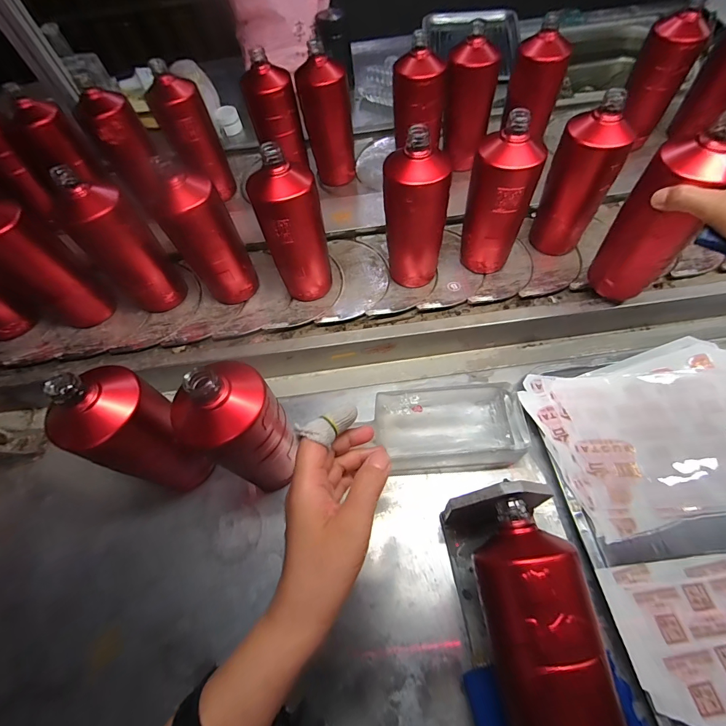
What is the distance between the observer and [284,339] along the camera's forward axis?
1.766 feet

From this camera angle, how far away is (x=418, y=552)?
0.404 meters

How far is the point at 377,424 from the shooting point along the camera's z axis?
0.437 meters

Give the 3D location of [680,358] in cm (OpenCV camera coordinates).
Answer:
(43.2, -0.7, 48.1)

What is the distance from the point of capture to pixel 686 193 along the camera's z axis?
0.332 m

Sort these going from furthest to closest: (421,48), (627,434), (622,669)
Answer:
(421,48)
(627,434)
(622,669)

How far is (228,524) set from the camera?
1.436 ft

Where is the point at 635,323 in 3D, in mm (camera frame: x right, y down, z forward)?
(426, -62, 554)

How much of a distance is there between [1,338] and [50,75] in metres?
0.537

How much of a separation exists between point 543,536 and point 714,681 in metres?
0.221

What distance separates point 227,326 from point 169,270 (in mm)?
123

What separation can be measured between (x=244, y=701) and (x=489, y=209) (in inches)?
20.59

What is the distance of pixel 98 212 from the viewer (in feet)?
1.491

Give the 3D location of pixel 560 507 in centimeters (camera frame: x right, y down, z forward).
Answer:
(22.6, 16.4, 41.0)

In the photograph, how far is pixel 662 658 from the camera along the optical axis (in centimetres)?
33.5

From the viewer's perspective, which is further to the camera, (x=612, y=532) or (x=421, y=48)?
(x=421, y=48)

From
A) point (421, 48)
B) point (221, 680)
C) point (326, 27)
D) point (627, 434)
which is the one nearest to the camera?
point (221, 680)

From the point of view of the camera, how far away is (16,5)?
64.4 cm

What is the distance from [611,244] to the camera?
443 mm

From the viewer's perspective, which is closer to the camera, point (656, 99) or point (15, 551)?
point (15, 551)

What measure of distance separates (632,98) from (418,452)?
0.728m

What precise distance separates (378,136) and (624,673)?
92.3cm

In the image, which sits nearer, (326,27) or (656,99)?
(656,99)
